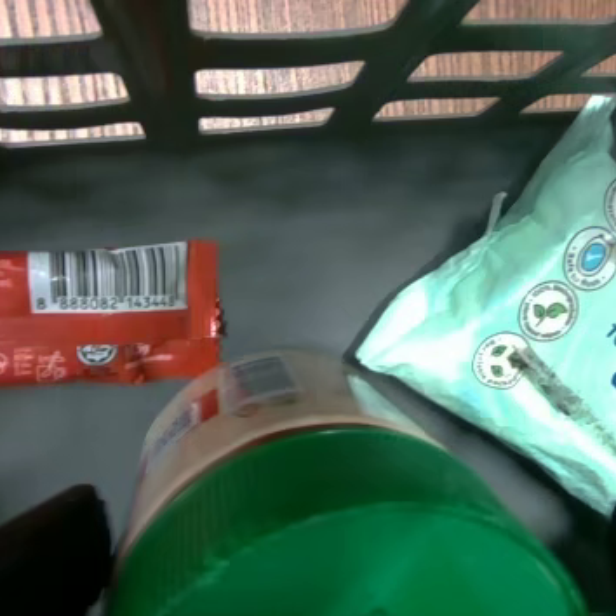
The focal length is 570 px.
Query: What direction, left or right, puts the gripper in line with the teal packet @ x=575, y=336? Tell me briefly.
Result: The lateral correction needed for the teal packet @ x=575, y=336 is to the right.
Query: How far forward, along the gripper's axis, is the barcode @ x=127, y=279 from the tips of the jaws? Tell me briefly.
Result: Looking down the gripper's axis, the fingertips are behind the barcode @ x=127, y=279 by 4.4 centimeters.
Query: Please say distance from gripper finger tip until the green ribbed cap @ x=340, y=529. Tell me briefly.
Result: The green ribbed cap @ x=340, y=529 sits 3.1 centimeters from the gripper's fingertips.
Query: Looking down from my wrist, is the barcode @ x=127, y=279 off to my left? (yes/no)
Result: Yes.
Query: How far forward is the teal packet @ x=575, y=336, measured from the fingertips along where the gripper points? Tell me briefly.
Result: Looking down the gripper's axis, the fingertips are behind the teal packet @ x=575, y=336 by 4.7 centimeters.
